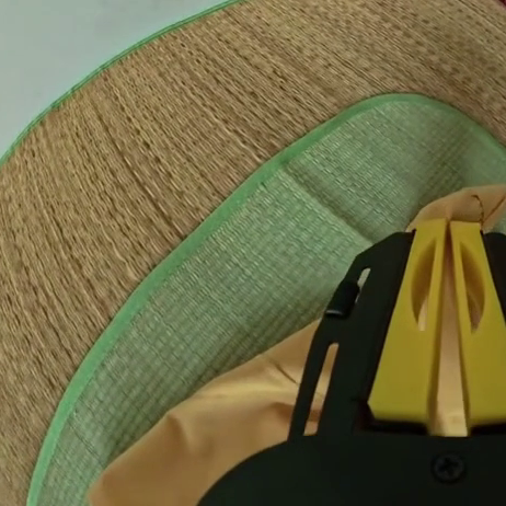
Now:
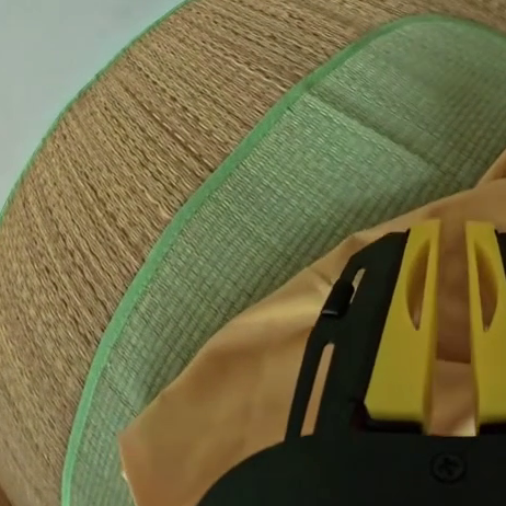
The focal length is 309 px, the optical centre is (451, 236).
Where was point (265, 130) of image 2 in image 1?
[237, 204]
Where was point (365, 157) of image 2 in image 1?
[333, 247]
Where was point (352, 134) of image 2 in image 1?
[322, 221]
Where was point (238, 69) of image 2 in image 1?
[215, 126]
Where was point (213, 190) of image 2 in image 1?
[182, 259]
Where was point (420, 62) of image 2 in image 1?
[394, 148]
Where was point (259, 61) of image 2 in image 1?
[236, 121]
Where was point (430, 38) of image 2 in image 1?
[407, 122]
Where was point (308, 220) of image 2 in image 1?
[275, 306]
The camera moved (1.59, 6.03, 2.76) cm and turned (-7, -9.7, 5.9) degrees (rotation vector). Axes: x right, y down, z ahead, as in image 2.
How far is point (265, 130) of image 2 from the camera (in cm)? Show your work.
Same point in image 1: (237, 204)
Lens distortion: too large to triangulate
Estimated depth: about 27.2 cm
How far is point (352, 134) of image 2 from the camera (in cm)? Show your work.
Same point in image 1: (322, 221)
Lens distortion: too large to triangulate
Estimated depth: about 29.2 cm
